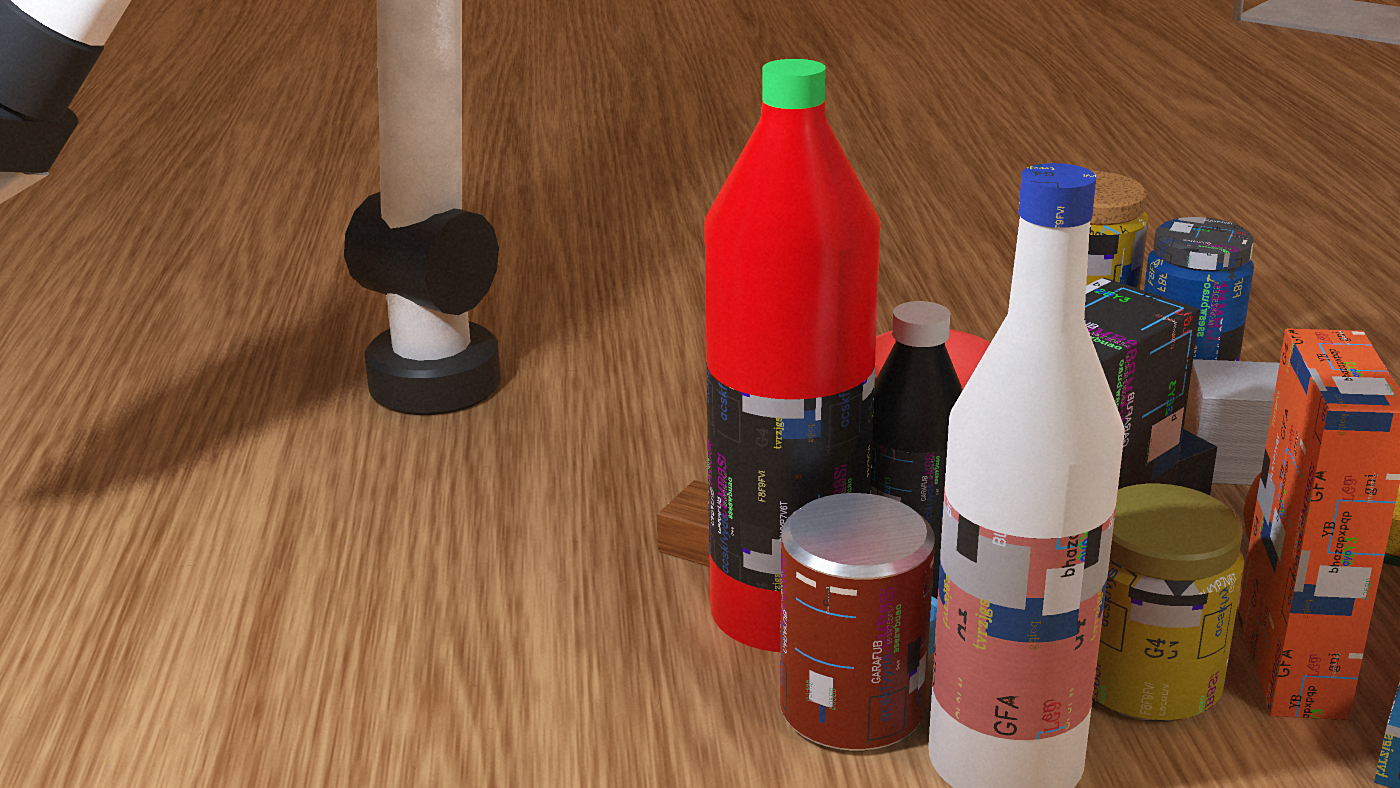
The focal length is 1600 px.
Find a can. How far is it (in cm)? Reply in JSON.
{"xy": [855, 620], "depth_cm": 75.5}
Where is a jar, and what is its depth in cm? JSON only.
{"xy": [1168, 603], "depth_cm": 77.3}
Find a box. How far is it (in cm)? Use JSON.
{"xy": [1321, 521], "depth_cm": 76.0}
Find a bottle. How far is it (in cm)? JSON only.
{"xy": [1028, 517], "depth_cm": 68.6}
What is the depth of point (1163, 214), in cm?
144.1
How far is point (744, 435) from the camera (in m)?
0.82
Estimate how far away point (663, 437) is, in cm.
108.6
